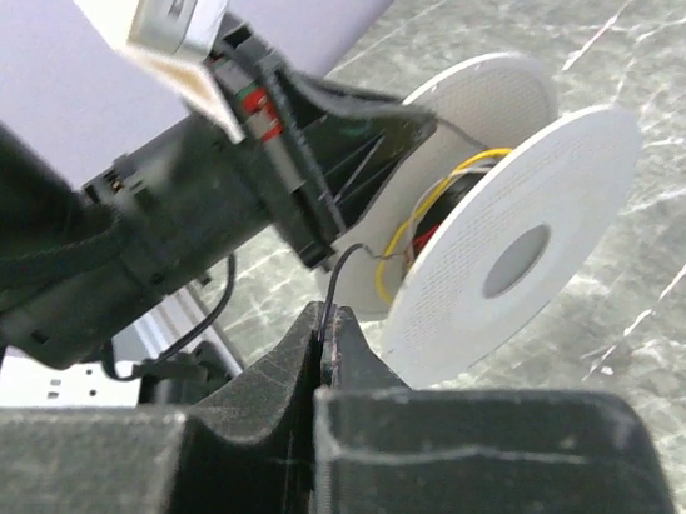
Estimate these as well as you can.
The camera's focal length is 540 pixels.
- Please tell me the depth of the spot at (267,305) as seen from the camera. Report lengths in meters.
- That's 0.647 m.
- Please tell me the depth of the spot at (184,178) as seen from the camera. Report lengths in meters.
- That's 0.205 m.
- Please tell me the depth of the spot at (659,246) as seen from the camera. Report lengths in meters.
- That's 0.471 m.
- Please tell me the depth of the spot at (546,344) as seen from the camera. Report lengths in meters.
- That's 0.484 m.
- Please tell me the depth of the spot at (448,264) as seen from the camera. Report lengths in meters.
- That's 0.261 m.
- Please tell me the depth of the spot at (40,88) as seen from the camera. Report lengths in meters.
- That's 0.568 m.
